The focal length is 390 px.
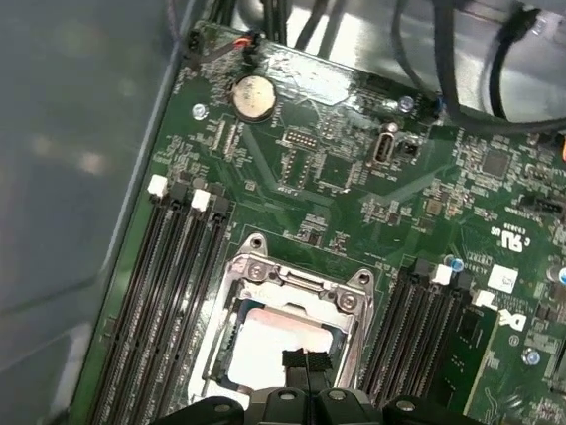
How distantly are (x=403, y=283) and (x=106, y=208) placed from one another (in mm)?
144

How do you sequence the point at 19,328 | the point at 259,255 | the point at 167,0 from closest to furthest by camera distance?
the point at 19,328 < the point at 167,0 < the point at 259,255

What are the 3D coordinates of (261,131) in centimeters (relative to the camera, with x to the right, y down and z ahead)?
(-1.1, -4.0, 19.7)

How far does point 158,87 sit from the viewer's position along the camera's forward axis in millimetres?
187

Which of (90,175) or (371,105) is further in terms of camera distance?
(371,105)

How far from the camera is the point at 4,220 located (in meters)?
0.111

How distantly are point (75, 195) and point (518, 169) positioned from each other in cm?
20.4

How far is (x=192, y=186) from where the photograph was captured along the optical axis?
197mm

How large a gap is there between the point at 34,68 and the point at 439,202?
174 mm

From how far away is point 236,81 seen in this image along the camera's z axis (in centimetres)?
18.9

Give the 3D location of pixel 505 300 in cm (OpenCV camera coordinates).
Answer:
(11.4, 4.5, 19.8)

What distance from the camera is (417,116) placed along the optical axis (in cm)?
19.6

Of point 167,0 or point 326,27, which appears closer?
point 167,0

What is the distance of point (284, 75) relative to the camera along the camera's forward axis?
196mm

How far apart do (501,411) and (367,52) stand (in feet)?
0.657

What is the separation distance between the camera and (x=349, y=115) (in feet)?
0.645

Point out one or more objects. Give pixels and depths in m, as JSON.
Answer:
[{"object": "motherboard", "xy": [343, 172], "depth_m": 0.197}]

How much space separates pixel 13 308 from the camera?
0.422 ft
